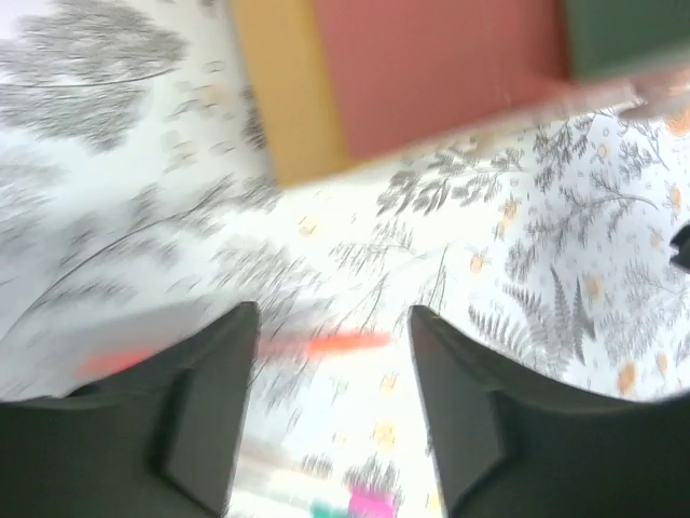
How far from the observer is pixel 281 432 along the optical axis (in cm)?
20.7

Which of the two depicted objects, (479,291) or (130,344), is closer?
(130,344)

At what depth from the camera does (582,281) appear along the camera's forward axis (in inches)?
11.45

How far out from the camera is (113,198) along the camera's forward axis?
17.2cm

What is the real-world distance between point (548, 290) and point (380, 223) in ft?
0.44

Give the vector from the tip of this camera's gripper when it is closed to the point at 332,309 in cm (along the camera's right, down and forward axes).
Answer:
(-0.1, 0.5, 6.5)

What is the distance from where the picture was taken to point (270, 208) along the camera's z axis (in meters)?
0.20

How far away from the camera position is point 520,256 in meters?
0.27

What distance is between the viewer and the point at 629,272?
12.25 inches

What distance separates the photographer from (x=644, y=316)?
1.054 ft

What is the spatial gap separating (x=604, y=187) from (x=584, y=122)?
0.05 metres

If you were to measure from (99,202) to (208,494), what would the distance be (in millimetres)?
127

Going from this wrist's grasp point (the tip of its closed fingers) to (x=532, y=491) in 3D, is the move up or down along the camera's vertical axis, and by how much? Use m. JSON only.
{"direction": "down", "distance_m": 0.016}

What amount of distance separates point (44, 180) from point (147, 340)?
0.245 feet

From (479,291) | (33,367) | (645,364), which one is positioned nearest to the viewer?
(33,367)

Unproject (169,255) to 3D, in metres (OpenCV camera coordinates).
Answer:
(-0.072, -0.003, 0.182)

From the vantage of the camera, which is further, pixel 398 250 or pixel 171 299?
pixel 398 250

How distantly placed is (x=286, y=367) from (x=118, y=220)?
10.0 centimetres

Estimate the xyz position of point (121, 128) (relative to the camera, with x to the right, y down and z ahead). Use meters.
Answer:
(-0.088, -0.055, 0.172)

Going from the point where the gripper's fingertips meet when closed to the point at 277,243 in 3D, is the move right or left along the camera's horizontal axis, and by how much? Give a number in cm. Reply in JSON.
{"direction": "left", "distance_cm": 2.7}

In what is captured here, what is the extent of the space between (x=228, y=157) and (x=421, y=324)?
11.6 cm

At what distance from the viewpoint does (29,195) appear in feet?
0.53

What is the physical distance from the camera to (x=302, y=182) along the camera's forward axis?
182mm

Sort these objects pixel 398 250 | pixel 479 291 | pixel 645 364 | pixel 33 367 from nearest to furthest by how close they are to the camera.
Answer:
pixel 33 367 → pixel 398 250 → pixel 479 291 → pixel 645 364

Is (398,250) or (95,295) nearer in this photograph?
(95,295)

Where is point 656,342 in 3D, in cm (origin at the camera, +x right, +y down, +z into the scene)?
(25.2, 6.3, 33.0)

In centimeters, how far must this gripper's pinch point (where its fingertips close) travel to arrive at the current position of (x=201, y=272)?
7.2
